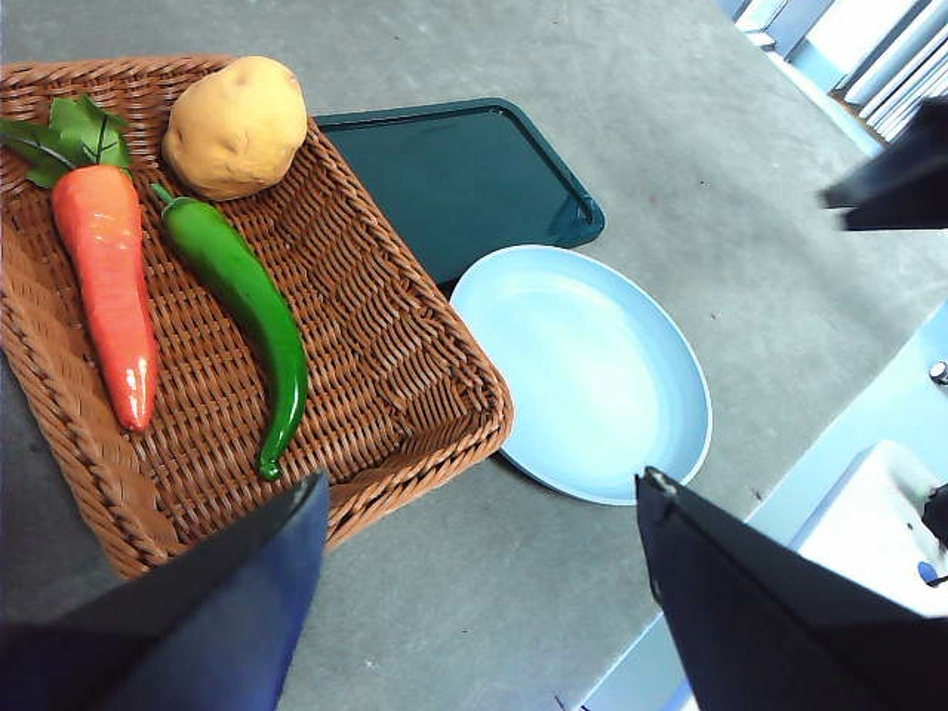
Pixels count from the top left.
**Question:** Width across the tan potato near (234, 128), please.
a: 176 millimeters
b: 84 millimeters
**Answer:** b: 84 millimeters

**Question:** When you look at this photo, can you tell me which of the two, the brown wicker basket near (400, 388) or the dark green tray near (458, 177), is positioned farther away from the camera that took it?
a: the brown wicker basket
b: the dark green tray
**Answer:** b: the dark green tray

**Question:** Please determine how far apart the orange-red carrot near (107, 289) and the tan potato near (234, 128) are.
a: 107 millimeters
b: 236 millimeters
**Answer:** a: 107 millimeters

